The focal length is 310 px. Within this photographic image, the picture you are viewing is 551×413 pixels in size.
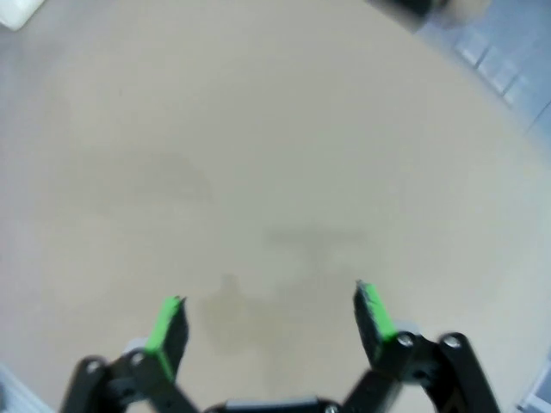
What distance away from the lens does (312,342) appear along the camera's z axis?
263mm

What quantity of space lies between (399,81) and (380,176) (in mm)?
104

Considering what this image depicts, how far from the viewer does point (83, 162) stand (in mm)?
256

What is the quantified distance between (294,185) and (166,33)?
0.203 metres

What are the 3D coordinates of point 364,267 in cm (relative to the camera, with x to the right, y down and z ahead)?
(8.1, 4.8, 26.6)

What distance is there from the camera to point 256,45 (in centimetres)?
26.8

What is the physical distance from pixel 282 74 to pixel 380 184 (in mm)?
136

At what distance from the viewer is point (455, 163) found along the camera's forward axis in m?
0.275

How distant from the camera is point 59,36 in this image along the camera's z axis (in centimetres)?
25.5

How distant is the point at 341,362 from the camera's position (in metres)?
0.263

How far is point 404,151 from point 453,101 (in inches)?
3.63

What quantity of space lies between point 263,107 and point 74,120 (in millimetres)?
192

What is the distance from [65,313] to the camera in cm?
25.2

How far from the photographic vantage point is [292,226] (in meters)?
0.264

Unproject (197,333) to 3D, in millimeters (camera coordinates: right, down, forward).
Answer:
(-69, 108, 259)

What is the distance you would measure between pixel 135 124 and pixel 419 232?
11.19 inches

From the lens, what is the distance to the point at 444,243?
271mm

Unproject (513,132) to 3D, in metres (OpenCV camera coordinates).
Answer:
(0.286, -0.097, 0.282)
